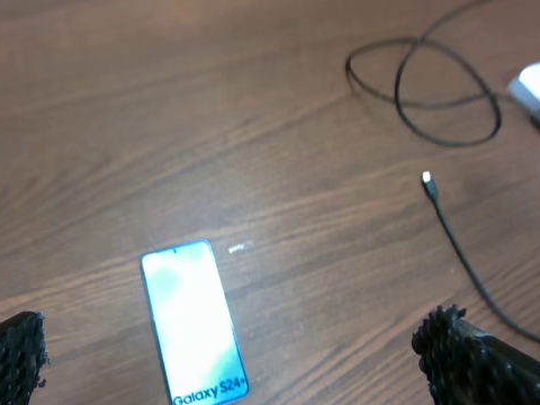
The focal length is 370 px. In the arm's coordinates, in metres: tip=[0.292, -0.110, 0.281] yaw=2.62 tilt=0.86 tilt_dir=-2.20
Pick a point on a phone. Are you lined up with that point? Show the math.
Phone: pixel (205, 376)
Where the gripper would land if lowered straight down: (182, 349)
Offset right in the image ≈ 0.022 m
Offset up in the image ≈ -0.024 m
Image right, in the arm's axes = (cos(yaw), sin(yaw)) = (cos(2.62), sin(2.62)) = (-0.867, 0.498)
Image up, in the arm's axes = (-sin(yaw), cos(yaw)) = (-0.498, -0.867)
Move = offset right × image right + offset up × image up = 0.022 × (-0.867, 0.498) + (-0.024) × (-0.498, -0.867) = (-0.007, 0.032) m
Goal = tip + move = (0.292, -0.110) + (-0.007, 0.032) = (0.285, -0.078) m
Distance to move = √((-0.007)² + 0.032²) = 0.033 m
Lined up (within 0.02 m)? 0.033 ≥ 0.02, so no
